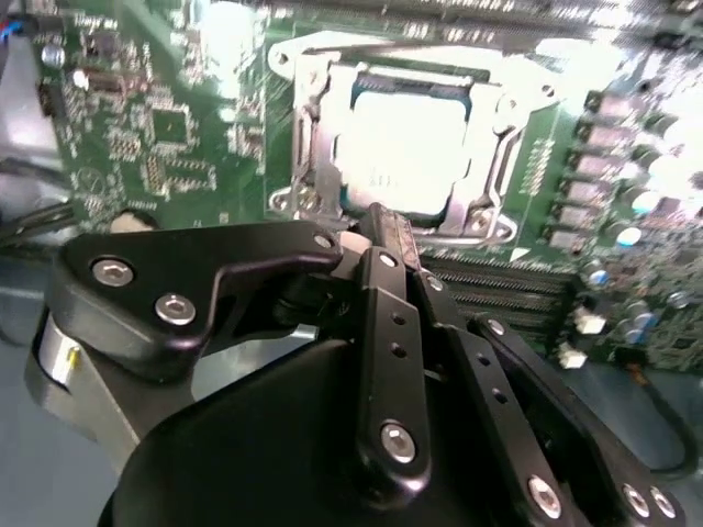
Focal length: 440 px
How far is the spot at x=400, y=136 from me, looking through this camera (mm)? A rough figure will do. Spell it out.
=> one hundred fifty-eight millimetres
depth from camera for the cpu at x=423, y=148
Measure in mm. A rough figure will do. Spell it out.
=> one hundred sixty millimetres
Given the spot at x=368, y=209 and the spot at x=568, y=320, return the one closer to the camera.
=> the spot at x=368, y=209
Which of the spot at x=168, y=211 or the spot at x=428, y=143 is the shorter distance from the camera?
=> the spot at x=428, y=143
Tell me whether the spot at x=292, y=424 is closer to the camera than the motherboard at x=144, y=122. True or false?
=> true
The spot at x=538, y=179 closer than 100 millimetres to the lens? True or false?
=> false
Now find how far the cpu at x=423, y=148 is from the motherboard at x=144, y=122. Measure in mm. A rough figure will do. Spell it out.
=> one hundred twelve millimetres
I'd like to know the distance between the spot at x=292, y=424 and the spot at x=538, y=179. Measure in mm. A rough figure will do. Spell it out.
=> one hundred forty-two millimetres
